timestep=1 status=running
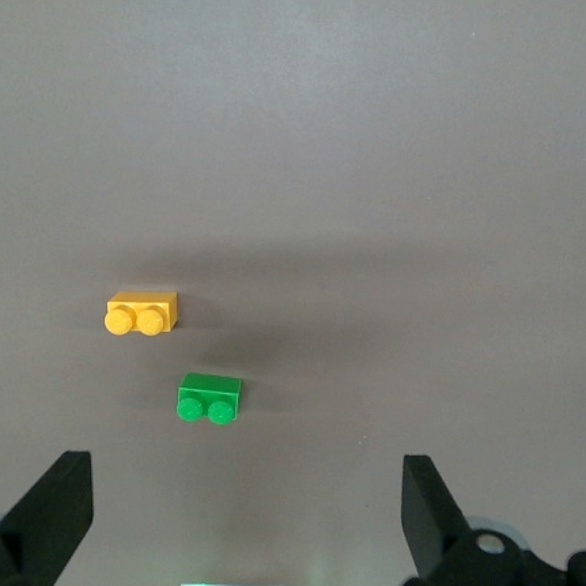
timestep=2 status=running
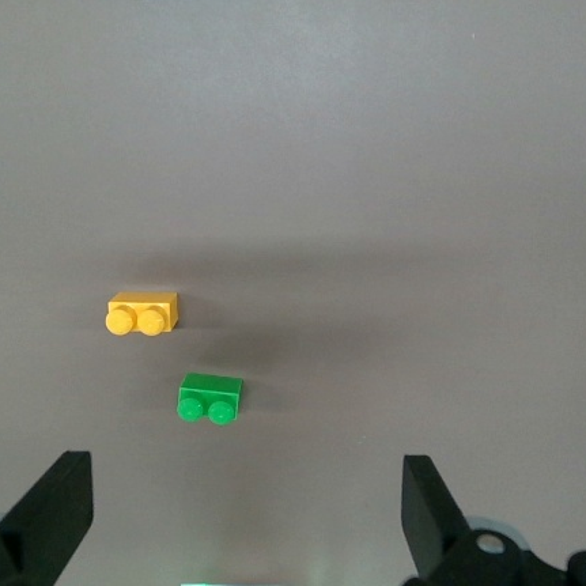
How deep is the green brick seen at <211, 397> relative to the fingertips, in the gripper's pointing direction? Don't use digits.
Thirty-seven centimetres.
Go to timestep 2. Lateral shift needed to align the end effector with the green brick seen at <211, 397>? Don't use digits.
Left: six centimetres.
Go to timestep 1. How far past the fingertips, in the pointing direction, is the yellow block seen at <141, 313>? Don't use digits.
Thirty-five centimetres.
